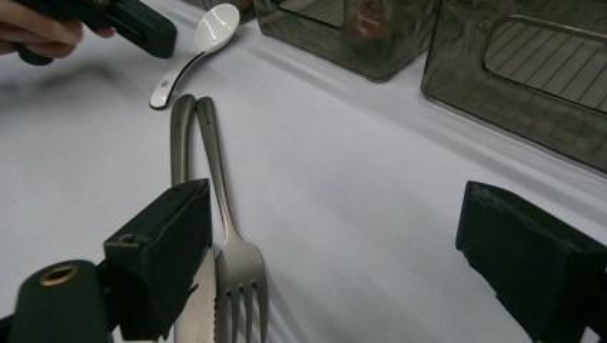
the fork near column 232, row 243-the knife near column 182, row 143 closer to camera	the fork
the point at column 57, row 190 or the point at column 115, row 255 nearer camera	the point at column 115, row 255
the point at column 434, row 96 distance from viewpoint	8 inches
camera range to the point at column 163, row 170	8 inches
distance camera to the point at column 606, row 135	6 inches
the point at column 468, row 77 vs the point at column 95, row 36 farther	the point at column 95, row 36
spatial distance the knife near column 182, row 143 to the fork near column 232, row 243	3 inches
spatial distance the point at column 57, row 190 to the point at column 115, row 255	7 inches
